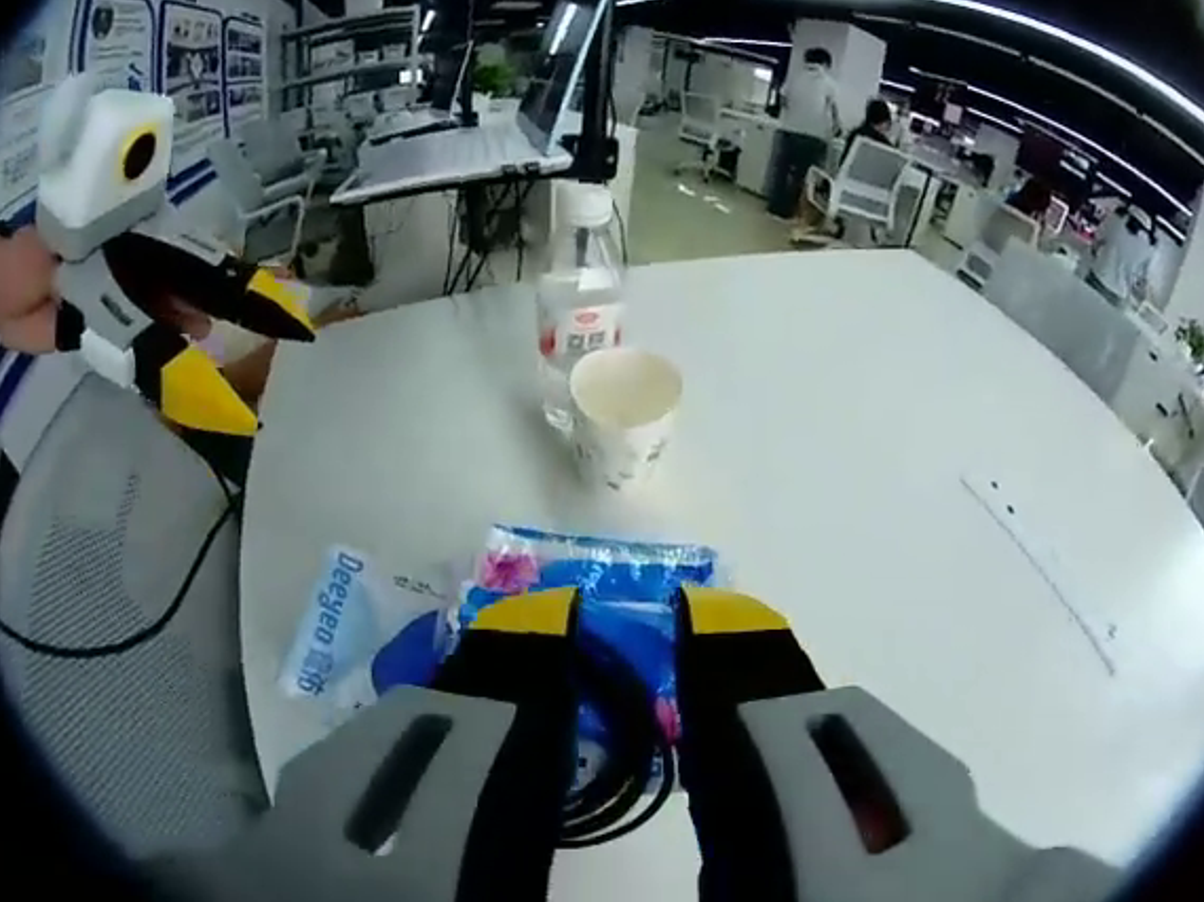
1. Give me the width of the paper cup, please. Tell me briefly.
Something like 5.4 cm.
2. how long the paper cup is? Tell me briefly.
Best guess, 8.9 cm.
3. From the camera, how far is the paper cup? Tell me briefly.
27.2 cm from the camera.
